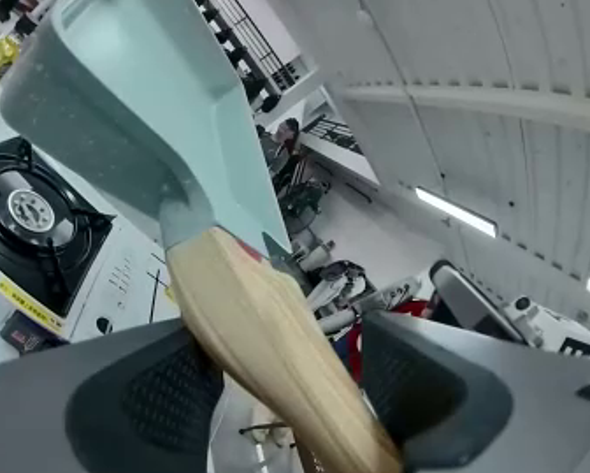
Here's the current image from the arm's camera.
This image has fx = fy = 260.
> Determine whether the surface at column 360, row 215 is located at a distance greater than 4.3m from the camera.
Yes
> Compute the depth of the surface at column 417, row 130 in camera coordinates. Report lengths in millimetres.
About 2996mm
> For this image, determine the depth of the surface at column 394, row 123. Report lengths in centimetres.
About 332.6cm
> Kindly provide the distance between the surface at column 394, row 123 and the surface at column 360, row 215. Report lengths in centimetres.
About 273.7cm
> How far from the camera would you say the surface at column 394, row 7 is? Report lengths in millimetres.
About 1747mm
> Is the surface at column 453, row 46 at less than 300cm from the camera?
Yes
